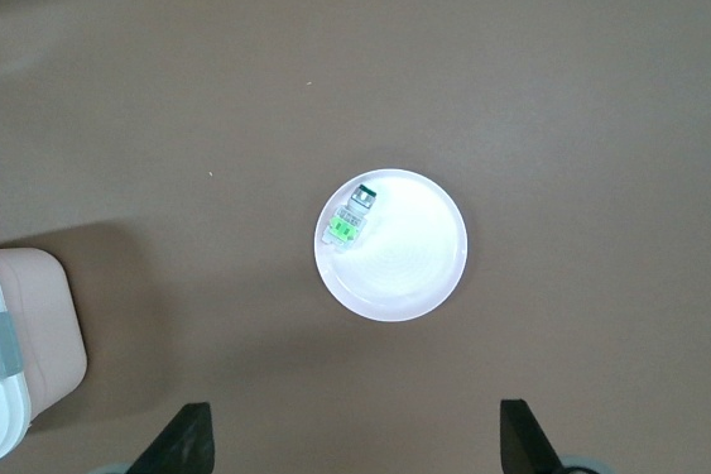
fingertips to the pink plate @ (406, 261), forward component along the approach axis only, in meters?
That'd be 0.438 m.
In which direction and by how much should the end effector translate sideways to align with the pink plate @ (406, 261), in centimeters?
3.5 cm to the right to line up with the pink plate @ (406, 261).
